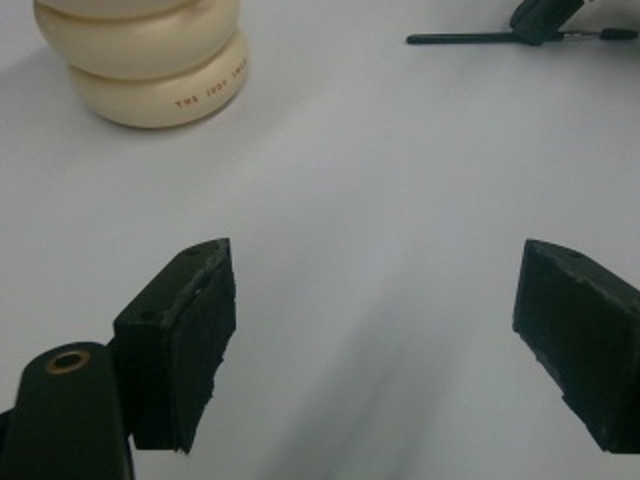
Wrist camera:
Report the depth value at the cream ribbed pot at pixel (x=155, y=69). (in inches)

Estimated at 8.6 inches.

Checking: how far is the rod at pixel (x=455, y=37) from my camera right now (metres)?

0.302 metres.

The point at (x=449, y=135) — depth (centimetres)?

The depth is 25.4 centimetres.

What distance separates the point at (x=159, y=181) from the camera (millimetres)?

Somewhere near 235 millimetres.

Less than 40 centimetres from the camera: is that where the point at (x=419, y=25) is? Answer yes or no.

Yes

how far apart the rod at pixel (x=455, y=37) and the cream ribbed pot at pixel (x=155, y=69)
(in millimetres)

Estimated: 205 millimetres.

